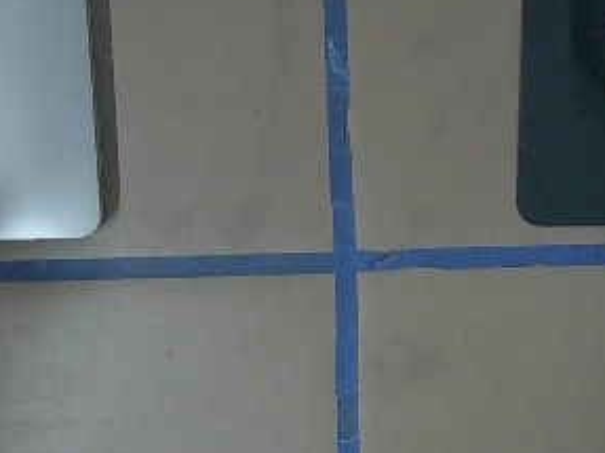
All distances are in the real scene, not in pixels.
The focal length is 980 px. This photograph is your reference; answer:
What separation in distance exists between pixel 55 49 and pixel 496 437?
0.262 meters

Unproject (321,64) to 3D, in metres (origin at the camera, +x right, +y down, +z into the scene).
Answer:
(0.008, -0.070, 0.425)

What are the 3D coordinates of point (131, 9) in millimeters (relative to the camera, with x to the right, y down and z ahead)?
(-73, -93, 426)

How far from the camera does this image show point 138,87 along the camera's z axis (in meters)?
0.431

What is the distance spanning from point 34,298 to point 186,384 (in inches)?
3.11

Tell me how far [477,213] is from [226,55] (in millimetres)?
130

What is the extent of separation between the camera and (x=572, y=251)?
1.420ft

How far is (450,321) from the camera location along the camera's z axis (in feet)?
1.447

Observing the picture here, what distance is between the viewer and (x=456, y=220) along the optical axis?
43.3 centimetres

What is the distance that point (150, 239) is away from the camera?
1.449 ft

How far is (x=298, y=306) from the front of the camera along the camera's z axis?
0.443 m

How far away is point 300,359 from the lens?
448 mm

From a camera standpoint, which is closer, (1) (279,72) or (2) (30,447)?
(1) (279,72)

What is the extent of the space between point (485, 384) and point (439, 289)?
0.163 ft

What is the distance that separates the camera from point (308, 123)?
43.0cm

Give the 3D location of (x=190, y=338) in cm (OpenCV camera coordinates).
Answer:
(-5.1, 5.1, 44.8)

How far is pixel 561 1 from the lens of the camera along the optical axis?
41.5 centimetres

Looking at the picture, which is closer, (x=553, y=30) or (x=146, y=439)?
(x=553, y=30)

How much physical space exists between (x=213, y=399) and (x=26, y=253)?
0.107m

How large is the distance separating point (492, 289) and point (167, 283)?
0.146 meters
